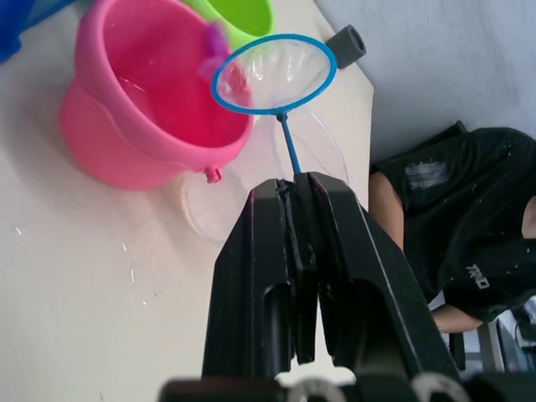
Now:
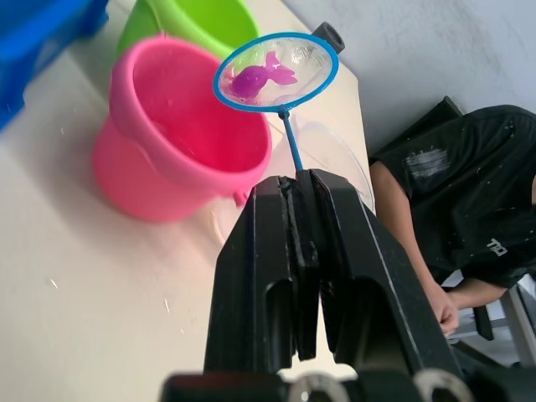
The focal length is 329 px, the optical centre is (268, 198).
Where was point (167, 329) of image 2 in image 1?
[127, 298]
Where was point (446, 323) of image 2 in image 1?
hidden
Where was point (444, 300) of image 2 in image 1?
hidden
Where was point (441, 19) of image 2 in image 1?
[467, 42]
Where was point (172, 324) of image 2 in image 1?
[133, 294]
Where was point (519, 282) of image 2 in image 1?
[499, 317]
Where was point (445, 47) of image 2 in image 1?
[466, 71]
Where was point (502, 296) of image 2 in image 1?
[480, 328]
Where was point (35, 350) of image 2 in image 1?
out of view
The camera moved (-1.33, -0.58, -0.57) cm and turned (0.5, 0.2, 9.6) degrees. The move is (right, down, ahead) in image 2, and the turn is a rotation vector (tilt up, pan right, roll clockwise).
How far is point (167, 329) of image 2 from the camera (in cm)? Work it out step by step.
Match in image 1: (127, 298)
Lens distortion: small
With the camera's turn undone = (127, 298) rotated by (-0.5, -0.2, -9.6) degrees = (144, 324)
Disparity in x = 144 - 167 = -23 px
Pixels from centre = 144 - 268 = -124 px
Depth = (focal length * move right - pixels from centre * move ahead) / disparity = (329 * (-1.33) - (-124) * (-0.57)) / (-23) = (-437.57 - 70.68) / (-23) = -508.25 / (-23) = 22.1 cm
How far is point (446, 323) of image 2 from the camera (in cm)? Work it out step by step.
Match in image 1: hidden, so can't triangulate
Depth ≈ 74.7 cm
